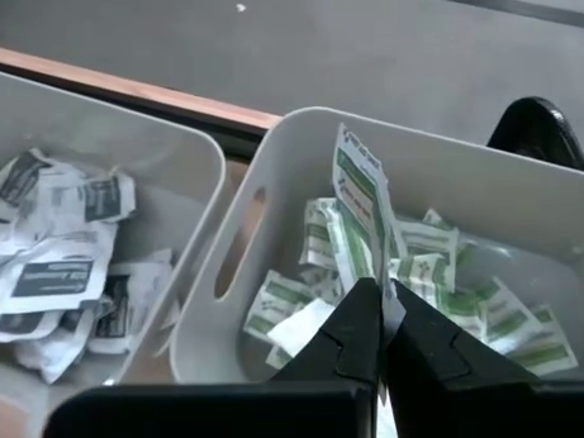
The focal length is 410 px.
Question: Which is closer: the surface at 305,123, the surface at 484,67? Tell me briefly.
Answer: Going with the surface at 305,123.

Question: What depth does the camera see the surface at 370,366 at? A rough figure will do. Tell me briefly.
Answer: Close to 61 mm.

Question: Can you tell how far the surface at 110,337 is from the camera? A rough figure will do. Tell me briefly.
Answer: Maybe 238 mm.

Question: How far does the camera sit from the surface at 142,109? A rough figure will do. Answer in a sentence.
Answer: It's 313 mm away.

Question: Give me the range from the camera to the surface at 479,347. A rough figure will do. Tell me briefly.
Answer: About 64 mm from the camera.

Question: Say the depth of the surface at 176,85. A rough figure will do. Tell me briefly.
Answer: 1451 mm from the camera.

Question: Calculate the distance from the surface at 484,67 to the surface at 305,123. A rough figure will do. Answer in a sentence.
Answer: The distance is about 1419 mm.

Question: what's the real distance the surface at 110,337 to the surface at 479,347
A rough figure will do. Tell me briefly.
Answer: Estimated: 221 mm.

